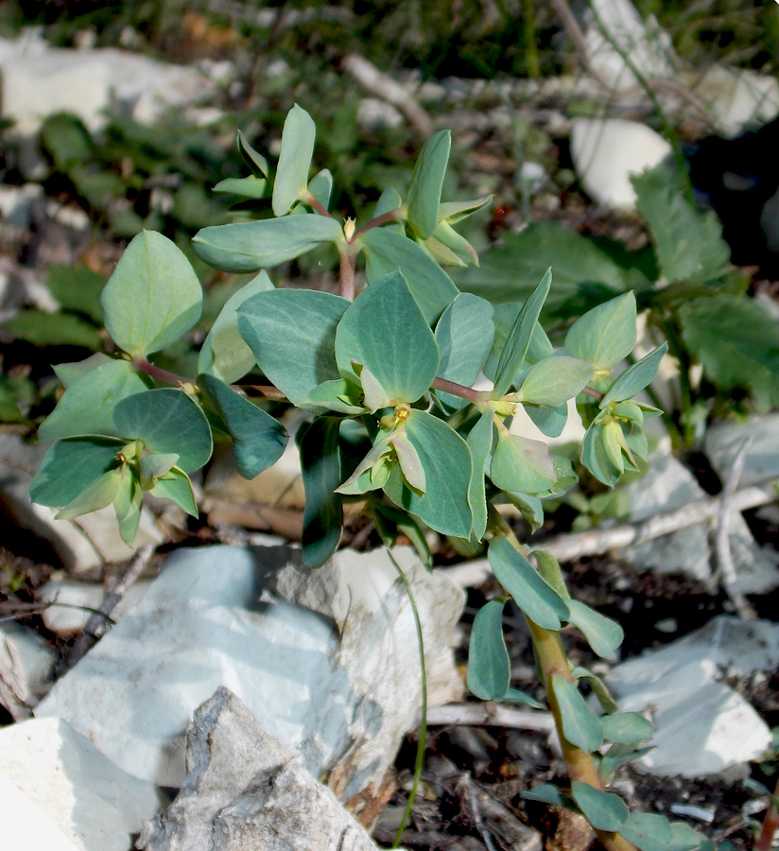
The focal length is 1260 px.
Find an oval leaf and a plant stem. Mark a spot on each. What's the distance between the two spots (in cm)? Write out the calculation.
Oval leaf: pixel (389, 340), depth ≈ 18.4 cm
Plant stem: pixel (460, 390), depth ≈ 19.3 cm
Gap in the image plane ≈ 1.3 cm
Depth gap = 19.3 - 18.4 = 0.9 cm
Distance = √(gap in the image plane² + depth gap²) = √(1.3² + 0.9²) = 1.6 cm
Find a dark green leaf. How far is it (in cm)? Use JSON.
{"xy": [264, 241], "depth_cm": 20.5}
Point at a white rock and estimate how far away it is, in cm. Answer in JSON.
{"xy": [255, 664], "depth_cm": 25.3}
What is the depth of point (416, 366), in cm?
18.5
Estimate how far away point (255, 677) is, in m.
0.25
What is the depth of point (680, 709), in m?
0.28
